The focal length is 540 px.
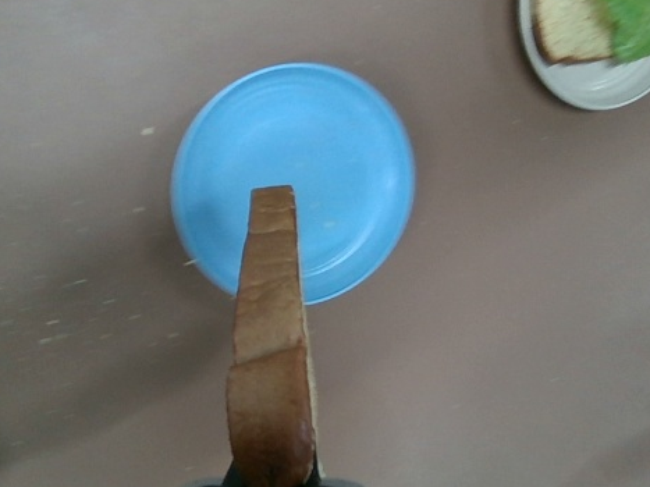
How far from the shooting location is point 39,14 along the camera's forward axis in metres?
0.368

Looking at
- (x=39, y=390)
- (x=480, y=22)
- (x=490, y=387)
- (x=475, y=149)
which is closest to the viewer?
(x=39, y=390)

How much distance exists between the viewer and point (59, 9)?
1.218 ft

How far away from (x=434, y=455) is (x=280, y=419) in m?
0.539

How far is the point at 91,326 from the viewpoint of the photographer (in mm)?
440

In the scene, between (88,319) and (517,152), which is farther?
(517,152)

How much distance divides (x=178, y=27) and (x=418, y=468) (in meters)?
0.508

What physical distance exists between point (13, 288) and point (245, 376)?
0.361 m

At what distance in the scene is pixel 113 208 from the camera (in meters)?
0.420

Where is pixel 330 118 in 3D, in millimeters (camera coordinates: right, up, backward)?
(4, 103, -449)

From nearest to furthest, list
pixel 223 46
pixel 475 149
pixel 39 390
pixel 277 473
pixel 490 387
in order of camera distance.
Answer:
pixel 277 473, pixel 223 46, pixel 39 390, pixel 475 149, pixel 490 387

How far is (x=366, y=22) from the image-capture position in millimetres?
444

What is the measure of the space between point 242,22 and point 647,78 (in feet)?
1.288

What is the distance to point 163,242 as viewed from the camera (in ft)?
1.444

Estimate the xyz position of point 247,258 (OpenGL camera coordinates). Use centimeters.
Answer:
(-2.5, -0.5, -17.4)

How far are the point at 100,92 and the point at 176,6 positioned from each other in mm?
84

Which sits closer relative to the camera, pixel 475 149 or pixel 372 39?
pixel 372 39

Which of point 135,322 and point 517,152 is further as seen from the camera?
point 517,152

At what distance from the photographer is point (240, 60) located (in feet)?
1.378

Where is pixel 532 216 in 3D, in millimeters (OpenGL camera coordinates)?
(211, 28, -553)

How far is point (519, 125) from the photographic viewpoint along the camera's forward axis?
20.43 inches

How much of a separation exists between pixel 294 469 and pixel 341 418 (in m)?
0.446

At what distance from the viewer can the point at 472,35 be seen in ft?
1.569
